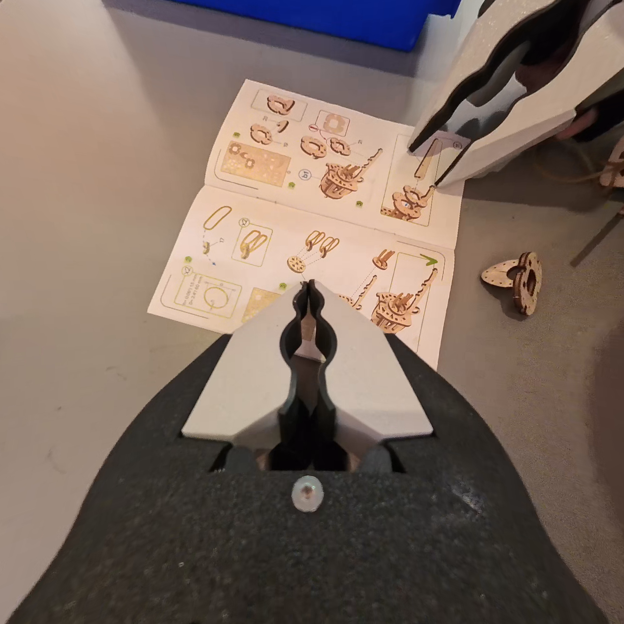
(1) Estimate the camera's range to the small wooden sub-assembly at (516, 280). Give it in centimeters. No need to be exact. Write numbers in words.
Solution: Fourteen centimetres.
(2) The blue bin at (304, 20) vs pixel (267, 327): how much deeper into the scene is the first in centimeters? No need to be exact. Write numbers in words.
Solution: Ten centimetres.
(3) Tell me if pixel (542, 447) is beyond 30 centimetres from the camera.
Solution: No.
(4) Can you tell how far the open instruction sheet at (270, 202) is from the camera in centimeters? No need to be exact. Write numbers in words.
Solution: Seventeen centimetres.
